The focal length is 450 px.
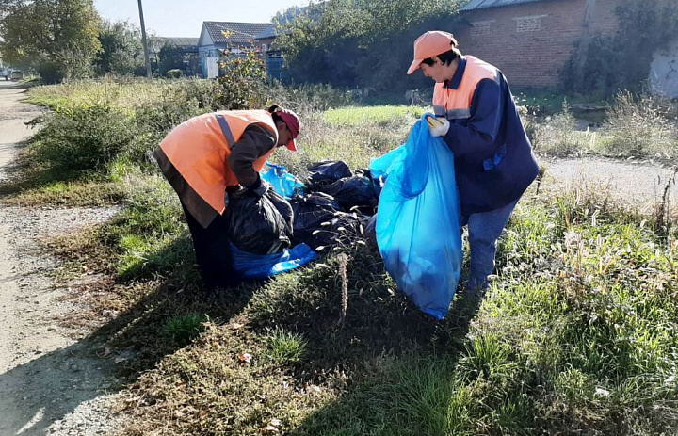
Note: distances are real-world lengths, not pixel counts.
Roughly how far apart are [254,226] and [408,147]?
1255mm

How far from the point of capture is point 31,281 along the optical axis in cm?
384

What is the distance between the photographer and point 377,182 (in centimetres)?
432

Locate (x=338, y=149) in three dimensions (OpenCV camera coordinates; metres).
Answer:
(-0.01, -1.00, 6.59)

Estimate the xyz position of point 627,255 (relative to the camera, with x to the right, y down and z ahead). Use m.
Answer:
(2.10, 0.27, 3.29)

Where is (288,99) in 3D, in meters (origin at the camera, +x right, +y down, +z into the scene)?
(-1.18, -2.77, 10.53)

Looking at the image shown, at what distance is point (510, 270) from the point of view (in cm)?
320

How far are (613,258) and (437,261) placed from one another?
1161 millimetres

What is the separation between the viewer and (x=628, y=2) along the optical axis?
1475cm

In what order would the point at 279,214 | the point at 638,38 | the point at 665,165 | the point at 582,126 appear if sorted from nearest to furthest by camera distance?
the point at 279,214 → the point at 665,165 → the point at 582,126 → the point at 638,38

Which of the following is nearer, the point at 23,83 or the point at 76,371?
the point at 76,371

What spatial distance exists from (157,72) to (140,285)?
3567 centimetres

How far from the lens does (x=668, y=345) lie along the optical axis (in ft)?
7.93

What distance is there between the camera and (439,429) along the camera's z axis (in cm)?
207

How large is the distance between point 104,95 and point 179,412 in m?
13.0

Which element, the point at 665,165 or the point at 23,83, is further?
the point at 23,83

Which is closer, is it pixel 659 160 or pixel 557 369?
pixel 557 369

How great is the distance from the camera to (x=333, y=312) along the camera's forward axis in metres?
3.02

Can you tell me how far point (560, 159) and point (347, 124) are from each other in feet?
13.3

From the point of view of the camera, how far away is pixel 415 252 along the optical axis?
2752mm

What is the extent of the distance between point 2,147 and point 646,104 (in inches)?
556

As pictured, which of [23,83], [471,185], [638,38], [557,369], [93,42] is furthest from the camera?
[23,83]

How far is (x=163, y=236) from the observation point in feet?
14.6
